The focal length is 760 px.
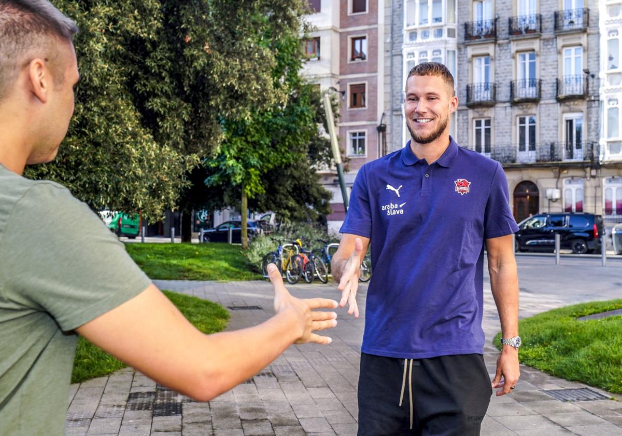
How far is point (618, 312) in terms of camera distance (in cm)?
1112

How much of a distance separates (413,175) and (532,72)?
4131 centimetres

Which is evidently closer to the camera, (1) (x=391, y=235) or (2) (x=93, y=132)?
(1) (x=391, y=235)

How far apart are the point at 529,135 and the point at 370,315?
4084 centimetres

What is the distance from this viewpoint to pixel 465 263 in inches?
125

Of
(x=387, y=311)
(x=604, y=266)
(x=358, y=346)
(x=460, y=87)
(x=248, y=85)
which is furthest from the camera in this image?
(x=460, y=87)

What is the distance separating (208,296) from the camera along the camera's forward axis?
15141mm

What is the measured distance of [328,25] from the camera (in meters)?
45.8

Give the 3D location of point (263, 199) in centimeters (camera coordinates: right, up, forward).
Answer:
(-203, 80, 3203)

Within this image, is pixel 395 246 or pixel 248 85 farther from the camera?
pixel 248 85

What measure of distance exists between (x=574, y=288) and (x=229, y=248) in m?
13.2

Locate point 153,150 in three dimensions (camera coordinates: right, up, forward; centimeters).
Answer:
(-236, 101, 1135)

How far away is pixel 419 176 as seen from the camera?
3.34m

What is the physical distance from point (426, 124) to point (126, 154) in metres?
8.12

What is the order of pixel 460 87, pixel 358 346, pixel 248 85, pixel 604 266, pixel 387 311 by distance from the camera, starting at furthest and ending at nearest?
pixel 460 87
pixel 604 266
pixel 248 85
pixel 358 346
pixel 387 311

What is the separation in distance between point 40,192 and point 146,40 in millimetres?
11360

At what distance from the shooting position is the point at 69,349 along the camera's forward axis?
141 centimetres

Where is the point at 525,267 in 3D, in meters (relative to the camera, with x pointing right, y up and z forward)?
(6.81, -1.56, 24.02)

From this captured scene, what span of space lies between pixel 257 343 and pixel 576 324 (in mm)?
8649

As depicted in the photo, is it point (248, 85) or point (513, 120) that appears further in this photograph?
point (513, 120)

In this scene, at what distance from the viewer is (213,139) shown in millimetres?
14125

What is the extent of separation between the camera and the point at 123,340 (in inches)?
52.0

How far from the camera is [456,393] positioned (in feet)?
9.93
